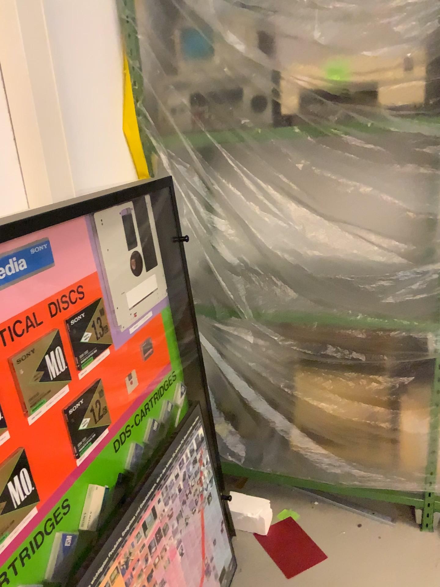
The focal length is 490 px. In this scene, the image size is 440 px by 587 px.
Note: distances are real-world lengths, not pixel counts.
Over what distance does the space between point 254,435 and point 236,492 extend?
10.8 inches

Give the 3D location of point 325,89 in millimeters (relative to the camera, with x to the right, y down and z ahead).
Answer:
(345, -641, 1578)

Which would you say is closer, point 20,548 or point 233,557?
point 20,548

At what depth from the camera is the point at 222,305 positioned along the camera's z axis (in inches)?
75.2

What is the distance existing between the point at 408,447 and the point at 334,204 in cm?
89

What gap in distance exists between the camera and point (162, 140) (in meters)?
1.74

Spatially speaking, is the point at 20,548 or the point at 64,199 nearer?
the point at 20,548

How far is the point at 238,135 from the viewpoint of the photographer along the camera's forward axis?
1.65m

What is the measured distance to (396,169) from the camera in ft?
4.88

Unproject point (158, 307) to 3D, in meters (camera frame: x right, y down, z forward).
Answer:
(-0.20, 0.07, 1.62)

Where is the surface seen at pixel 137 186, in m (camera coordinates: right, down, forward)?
(-0.23, -0.29, 1.38)

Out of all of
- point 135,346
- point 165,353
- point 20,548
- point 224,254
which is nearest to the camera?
point 20,548

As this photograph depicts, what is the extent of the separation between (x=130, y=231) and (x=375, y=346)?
929 mm

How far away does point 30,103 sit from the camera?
44.5 inches

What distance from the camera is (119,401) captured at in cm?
139

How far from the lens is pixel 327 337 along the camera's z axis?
5.75 ft

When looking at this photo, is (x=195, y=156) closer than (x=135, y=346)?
No

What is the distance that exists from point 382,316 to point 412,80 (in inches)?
30.2

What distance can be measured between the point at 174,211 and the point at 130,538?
3.21 feet

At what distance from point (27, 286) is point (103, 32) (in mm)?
950

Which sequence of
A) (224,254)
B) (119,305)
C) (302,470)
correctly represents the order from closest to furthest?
(119,305) < (224,254) < (302,470)

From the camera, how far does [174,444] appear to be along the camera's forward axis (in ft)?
4.76

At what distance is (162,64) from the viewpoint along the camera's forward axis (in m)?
1.65
